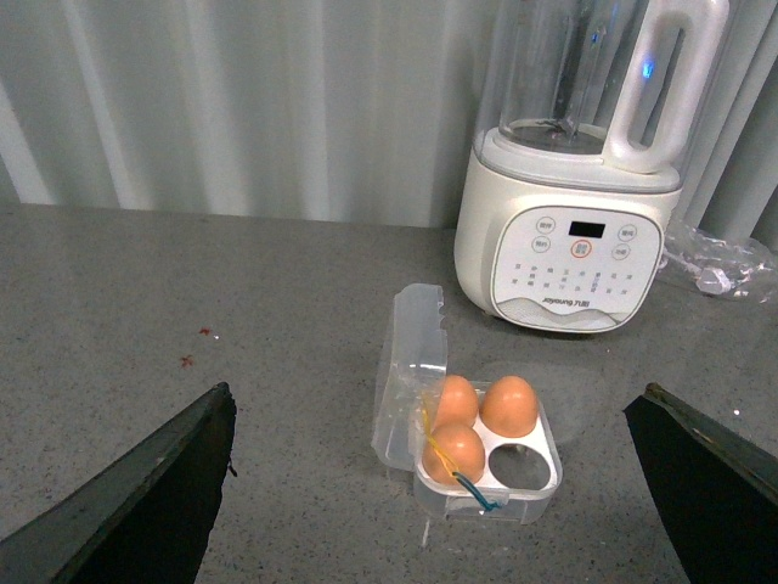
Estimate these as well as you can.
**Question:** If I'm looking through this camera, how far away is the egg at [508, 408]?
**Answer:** Approximately 351 millimeters

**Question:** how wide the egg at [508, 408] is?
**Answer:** Approximately 41 millimeters

